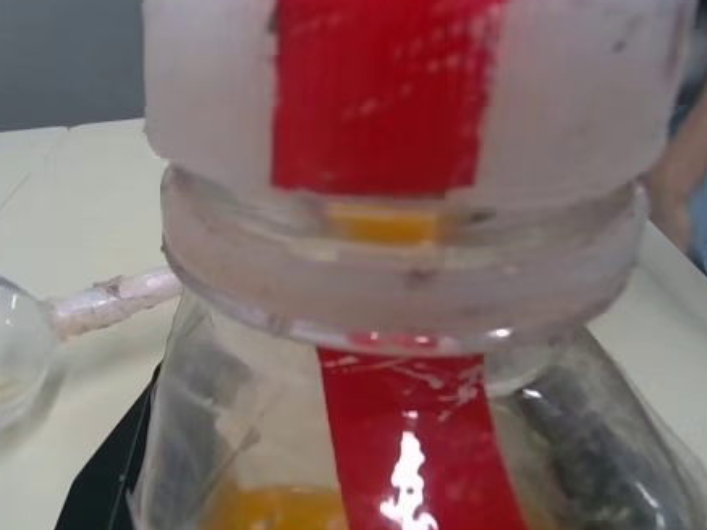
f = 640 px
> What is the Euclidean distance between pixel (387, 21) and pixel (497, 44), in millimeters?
13mm
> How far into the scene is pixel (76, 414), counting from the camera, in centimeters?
22.2cm
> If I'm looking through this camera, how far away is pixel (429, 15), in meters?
0.073m
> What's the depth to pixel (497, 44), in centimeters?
7.6cm
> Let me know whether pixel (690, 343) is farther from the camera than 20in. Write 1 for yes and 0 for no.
0
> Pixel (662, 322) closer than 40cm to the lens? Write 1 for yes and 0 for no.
1
